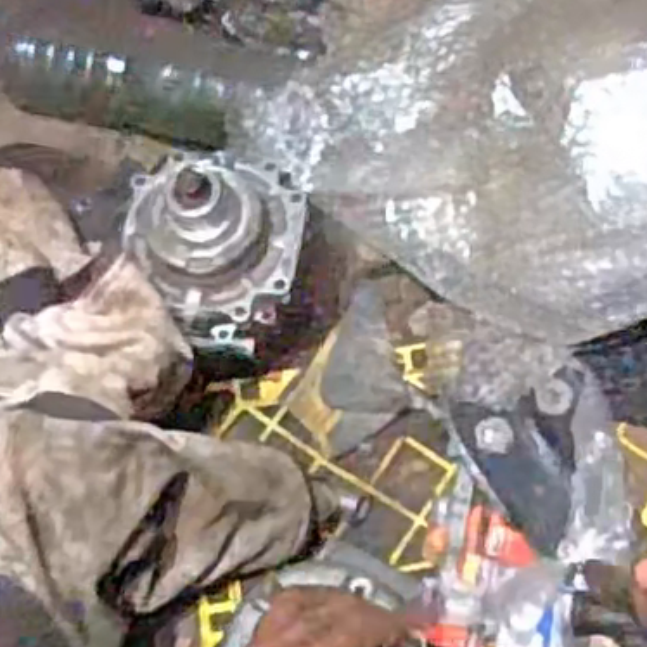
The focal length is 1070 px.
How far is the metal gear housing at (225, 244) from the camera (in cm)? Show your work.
Edges: (214, 155), (214, 353)
Actual size ~ 12.8 cm
Apparent size = 353 - 155 = 198 px
Depth = focal length * actual size / apparent size = 1070 * 12.8 / 198 = 69.2 cm
